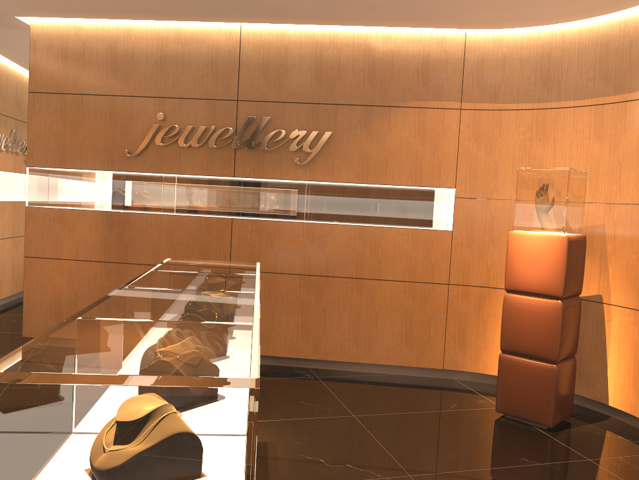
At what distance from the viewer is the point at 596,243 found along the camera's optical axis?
191 inches

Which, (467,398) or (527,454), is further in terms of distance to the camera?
(467,398)

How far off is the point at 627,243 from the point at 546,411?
1504 mm

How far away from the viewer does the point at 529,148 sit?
17.2 ft

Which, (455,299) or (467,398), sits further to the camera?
(455,299)

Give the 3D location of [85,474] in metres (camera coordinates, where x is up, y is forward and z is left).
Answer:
(-0.51, 1.25, 0.51)

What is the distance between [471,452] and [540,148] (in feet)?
9.14

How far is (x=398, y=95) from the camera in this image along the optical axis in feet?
17.9

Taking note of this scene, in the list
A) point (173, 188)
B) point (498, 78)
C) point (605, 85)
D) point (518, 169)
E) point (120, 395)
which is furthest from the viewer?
point (173, 188)

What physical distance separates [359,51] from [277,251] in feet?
6.80

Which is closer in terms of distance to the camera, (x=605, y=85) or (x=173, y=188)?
(x=605, y=85)

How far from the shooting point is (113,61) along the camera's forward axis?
5650 millimetres

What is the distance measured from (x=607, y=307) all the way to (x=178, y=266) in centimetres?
355

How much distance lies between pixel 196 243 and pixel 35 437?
450cm

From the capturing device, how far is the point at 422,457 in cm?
377

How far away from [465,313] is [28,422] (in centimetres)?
473

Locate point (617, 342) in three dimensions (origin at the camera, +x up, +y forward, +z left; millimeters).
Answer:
(-839, 4680, -2431)

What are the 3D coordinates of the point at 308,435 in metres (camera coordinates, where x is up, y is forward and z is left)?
(-1.38, 4.04, 0.08)

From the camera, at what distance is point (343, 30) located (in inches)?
215

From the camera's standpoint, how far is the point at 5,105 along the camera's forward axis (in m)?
7.67

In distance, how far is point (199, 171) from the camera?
5639mm

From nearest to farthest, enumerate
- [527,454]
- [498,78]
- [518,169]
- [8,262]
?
[527,454], [518,169], [498,78], [8,262]

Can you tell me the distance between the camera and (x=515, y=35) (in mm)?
5261
